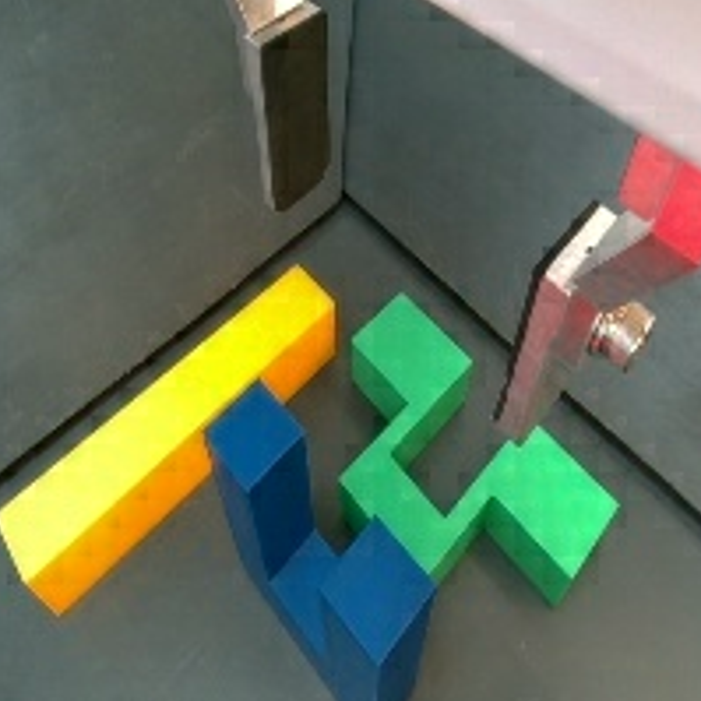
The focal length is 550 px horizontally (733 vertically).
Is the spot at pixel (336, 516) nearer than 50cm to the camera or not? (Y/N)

Y

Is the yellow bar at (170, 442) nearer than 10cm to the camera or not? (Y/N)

N

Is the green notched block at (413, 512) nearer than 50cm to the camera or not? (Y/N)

Y

